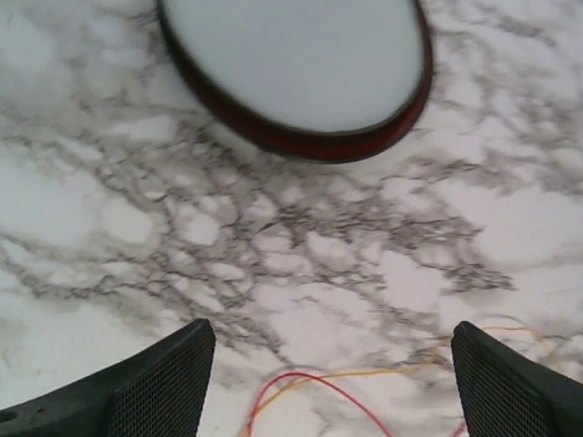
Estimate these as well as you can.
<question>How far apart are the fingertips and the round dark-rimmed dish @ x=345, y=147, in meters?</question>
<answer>0.210 m.</answer>
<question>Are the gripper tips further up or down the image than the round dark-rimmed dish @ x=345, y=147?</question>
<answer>Down.</answer>
